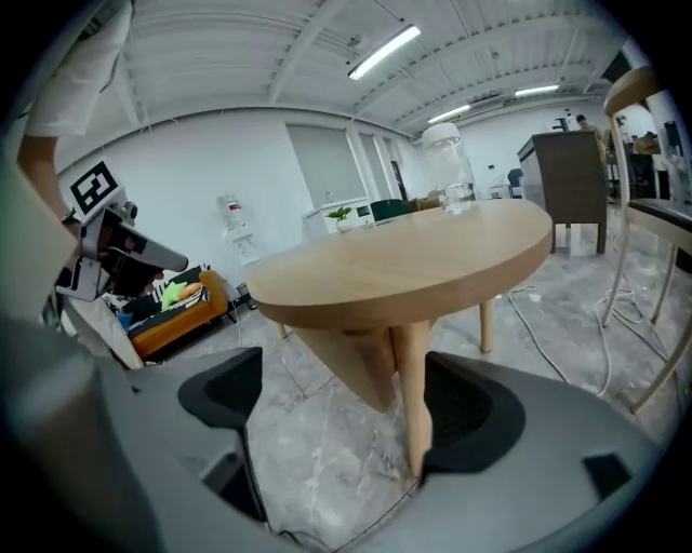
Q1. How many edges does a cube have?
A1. A cube has twelve edges.

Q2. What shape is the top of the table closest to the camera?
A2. The tabletop is round.

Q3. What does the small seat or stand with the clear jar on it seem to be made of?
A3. It seems to be made of light-coloured wood.

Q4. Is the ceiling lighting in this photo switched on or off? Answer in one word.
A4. On

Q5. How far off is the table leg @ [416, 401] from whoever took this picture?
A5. about 0.15 meters

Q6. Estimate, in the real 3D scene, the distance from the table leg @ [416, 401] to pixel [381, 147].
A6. about 5.00 meters

